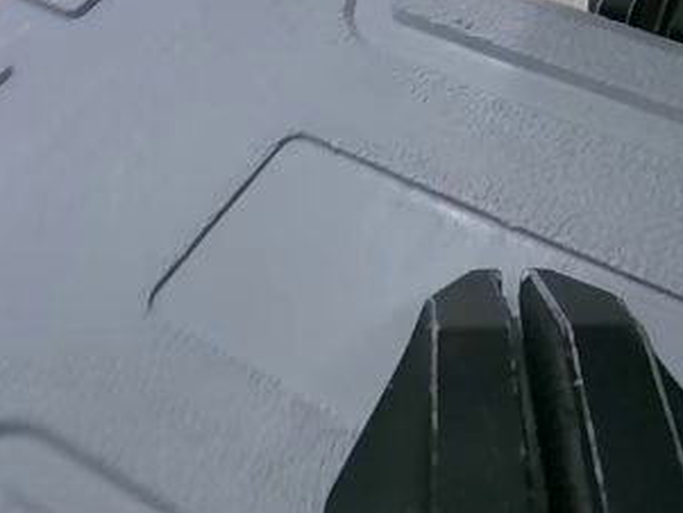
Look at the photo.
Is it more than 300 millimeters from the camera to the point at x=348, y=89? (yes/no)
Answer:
No.
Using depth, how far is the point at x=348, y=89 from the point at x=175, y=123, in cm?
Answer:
2.4 centimeters.
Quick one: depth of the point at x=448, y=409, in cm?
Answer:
6.6 centimeters.
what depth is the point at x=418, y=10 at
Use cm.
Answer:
13.5 centimeters.
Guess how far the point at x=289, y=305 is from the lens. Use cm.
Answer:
10.9 centimeters.
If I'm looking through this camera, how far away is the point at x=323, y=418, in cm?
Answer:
10.0 centimeters.
